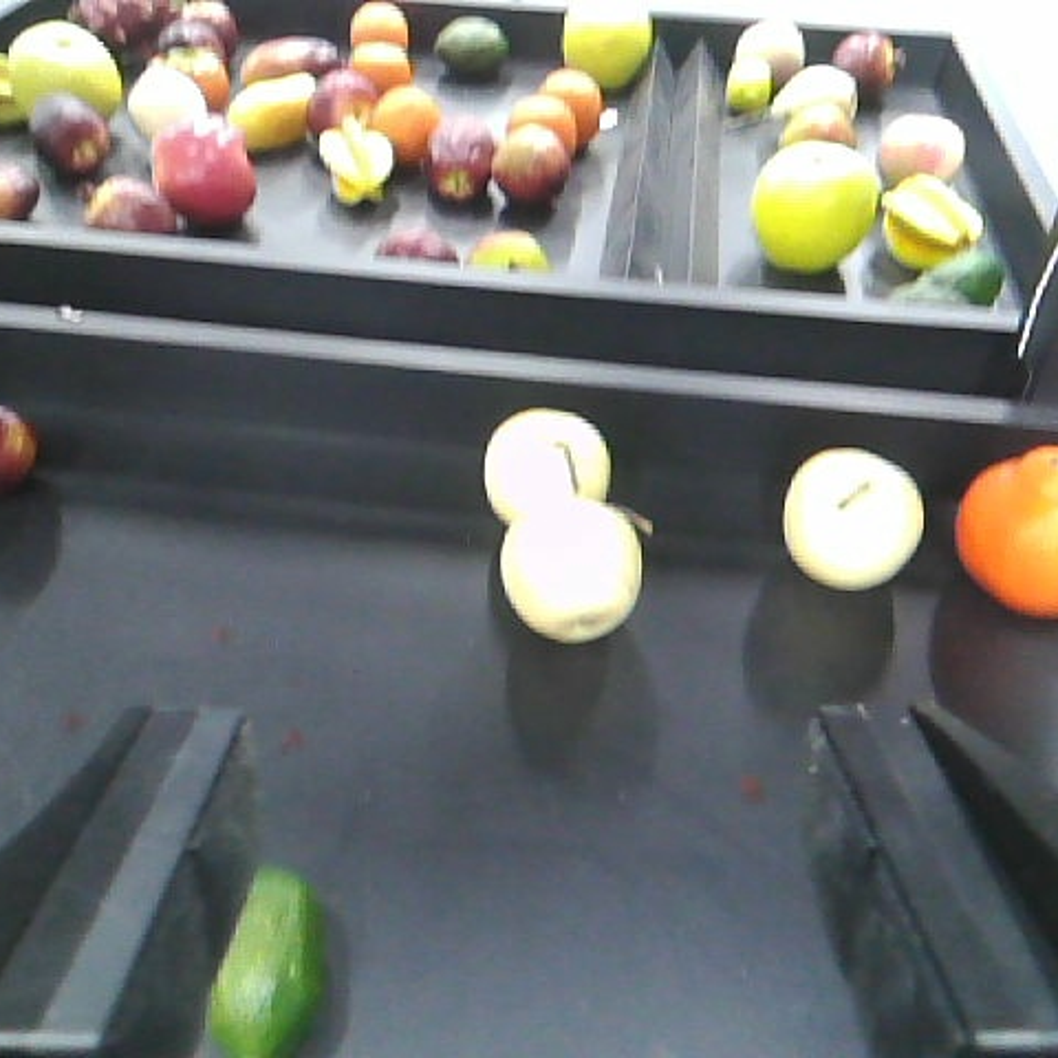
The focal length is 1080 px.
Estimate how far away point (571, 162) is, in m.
1.176
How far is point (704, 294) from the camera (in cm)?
82.5
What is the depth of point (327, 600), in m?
0.669
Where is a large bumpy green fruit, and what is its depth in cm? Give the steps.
Position in the image: (816, 192)
Edges: (800, 272), (826, 143)
Size in the image = √((826 − 800)² + (272 − 143)²) = 132 px
Actual size ≈ 11.3 cm
Distance = focal length × actual size / size in the image = 1080 × 11.3 / 132 = 92.5 cm
